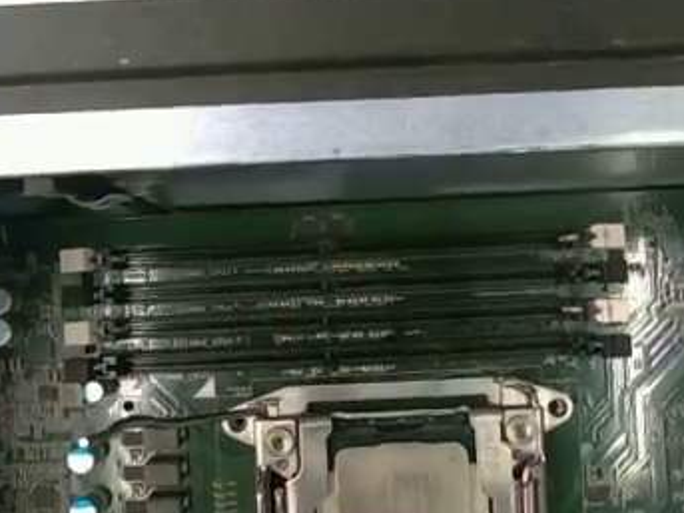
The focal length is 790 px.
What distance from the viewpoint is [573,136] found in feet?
0.284

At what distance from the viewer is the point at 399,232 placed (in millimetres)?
233

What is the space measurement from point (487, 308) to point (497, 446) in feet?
0.129

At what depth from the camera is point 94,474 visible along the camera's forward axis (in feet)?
0.761

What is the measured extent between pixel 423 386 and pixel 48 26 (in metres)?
0.170

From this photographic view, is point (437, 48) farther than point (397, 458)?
No

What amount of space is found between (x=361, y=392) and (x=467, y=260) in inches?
1.94

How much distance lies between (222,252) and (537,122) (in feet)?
0.517

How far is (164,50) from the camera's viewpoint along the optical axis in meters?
0.084

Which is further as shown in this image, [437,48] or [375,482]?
[375,482]

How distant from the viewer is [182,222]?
0.766 ft

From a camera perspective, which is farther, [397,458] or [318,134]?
[397,458]

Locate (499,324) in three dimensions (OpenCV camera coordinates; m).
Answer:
(0.046, 0.020, 0.232)

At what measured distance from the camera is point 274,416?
0.229m

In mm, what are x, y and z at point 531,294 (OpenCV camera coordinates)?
(55, 11, 232)

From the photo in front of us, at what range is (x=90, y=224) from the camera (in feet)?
0.764

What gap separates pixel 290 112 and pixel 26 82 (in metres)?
0.029

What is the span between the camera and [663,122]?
0.284ft

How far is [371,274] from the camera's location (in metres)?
0.233

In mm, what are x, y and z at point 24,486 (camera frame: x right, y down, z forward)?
(-94, 68, 232)

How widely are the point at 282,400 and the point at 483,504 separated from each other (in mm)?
65
